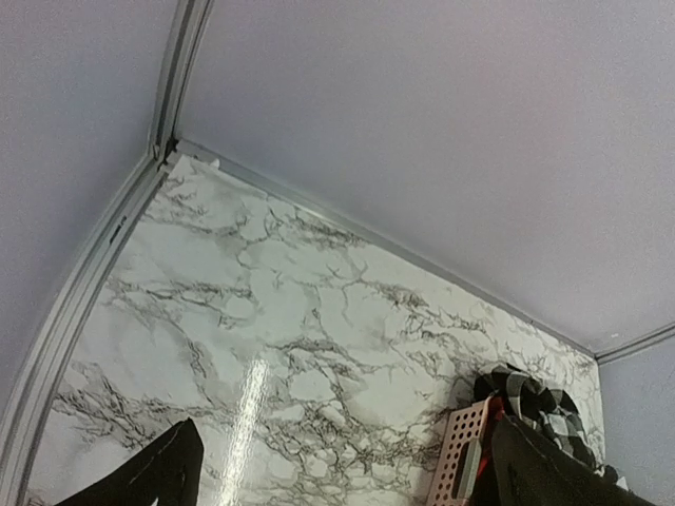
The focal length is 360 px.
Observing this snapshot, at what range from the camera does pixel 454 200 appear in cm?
49.8

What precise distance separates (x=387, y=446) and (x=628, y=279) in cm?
57.6

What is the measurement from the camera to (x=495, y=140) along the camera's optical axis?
0.404 meters

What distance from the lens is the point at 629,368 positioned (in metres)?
0.759

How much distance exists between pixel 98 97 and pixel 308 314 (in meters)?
0.346

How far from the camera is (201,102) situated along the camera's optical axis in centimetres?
42.2

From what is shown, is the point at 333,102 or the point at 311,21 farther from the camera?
the point at 333,102

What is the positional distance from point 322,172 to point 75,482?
1.595ft

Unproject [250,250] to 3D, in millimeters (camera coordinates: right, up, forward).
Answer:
(-120, 13, 445)

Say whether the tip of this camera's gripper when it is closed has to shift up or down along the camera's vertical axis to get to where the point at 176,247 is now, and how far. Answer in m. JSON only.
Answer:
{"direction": "up", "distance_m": 0.069}

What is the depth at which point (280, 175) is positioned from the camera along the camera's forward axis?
1.679 feet

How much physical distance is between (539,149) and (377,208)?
253 mm

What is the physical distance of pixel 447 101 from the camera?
0.376 meters

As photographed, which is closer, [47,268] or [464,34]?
[47,268]

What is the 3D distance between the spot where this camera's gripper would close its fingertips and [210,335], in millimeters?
316

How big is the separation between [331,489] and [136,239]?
369 millimetres

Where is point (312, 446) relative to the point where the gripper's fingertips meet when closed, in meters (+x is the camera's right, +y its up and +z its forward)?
(-0.037, -0.158, 0.273)

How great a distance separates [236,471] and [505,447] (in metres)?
0.324

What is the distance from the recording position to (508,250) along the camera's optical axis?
0.560 metres

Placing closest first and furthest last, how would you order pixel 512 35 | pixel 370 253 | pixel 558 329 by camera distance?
pixel 512 35, pixel 370 253, pixel 558 329

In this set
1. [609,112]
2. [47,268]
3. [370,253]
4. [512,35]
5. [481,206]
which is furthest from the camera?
[370,253]

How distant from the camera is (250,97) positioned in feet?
1.347

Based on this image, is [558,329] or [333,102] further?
[558,329]

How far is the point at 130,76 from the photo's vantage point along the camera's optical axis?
11.76 inches

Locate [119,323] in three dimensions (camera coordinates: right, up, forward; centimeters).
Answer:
(-23.9, -6.7, 32.3)

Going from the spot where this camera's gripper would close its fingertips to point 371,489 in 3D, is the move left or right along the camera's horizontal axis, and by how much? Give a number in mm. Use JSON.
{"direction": "right", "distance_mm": 33}

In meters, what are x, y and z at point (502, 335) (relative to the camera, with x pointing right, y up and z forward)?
(0.302, -0.144, 0.624)
